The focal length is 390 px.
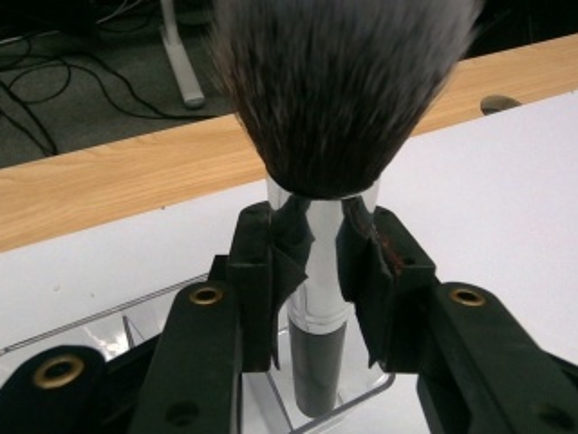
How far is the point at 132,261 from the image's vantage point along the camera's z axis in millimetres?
256

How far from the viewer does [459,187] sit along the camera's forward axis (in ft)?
1.04

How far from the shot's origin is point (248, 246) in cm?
8.4

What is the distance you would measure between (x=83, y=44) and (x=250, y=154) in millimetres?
1515

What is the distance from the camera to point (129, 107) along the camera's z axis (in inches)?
51.90

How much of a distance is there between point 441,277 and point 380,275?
0.683ft

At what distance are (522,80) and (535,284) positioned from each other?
0.880 ft

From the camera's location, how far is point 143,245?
10.35 inches

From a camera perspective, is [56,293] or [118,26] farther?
[118,26]

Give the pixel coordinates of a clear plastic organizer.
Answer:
[73,340]

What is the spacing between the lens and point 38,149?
118.9 centimetres

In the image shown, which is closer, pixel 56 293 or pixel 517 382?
pixel 517 382

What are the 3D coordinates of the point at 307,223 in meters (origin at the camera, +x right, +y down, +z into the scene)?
(0.004, 0.001, 0.080)

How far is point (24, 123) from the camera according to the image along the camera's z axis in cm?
124.3

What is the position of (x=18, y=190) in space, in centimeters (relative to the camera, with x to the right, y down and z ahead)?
(-21.8, -2.1, 30.6)

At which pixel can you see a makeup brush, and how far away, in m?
(326, 245), 0.083 m

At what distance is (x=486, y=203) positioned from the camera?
308mm

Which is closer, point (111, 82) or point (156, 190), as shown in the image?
point (156, 190)

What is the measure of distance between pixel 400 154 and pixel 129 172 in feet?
0.75
